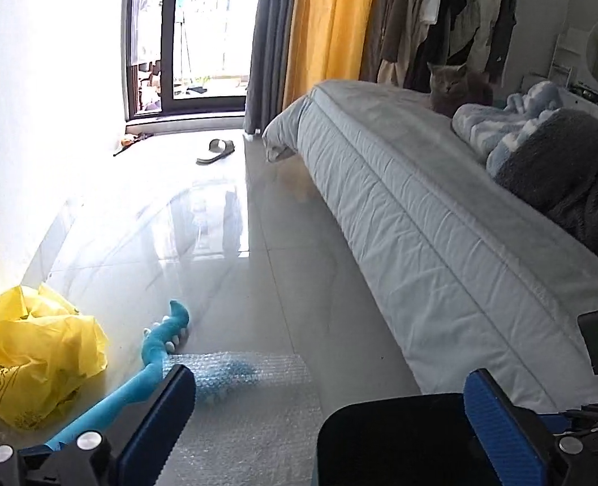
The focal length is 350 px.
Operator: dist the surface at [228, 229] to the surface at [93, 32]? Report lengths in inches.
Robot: 45.4 inches
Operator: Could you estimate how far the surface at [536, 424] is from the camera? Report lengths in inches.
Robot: 2.6 inches
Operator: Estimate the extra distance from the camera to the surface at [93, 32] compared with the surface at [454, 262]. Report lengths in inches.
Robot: 28.5 inches
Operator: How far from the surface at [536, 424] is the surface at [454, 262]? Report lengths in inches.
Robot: 14.9 inches
